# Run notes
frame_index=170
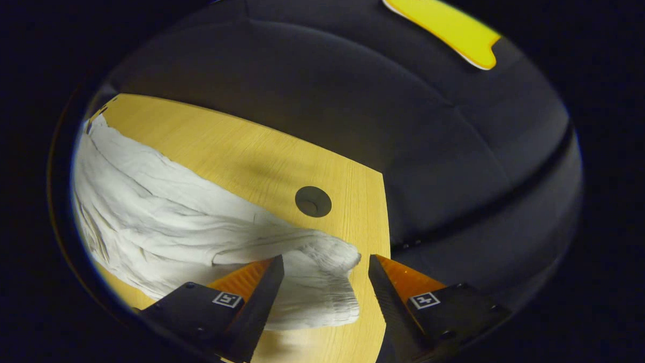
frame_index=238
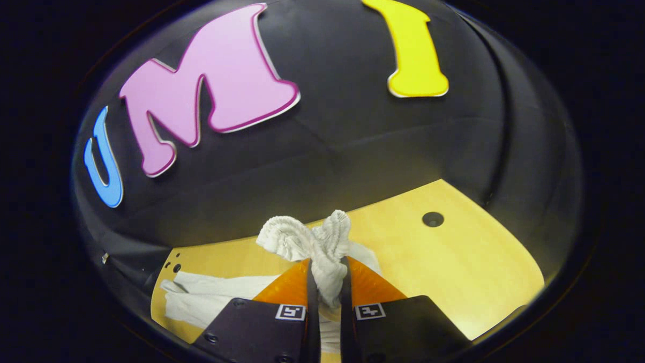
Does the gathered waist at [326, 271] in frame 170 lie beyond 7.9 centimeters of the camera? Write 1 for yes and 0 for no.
1
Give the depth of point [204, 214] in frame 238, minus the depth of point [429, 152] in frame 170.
5.7 centimeters
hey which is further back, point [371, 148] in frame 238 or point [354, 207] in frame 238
point [354, 207] in frame 238
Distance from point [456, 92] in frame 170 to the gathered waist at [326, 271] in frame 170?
35.3 centimeters
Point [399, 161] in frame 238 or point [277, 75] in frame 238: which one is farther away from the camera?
point [399, 161] in frame 238
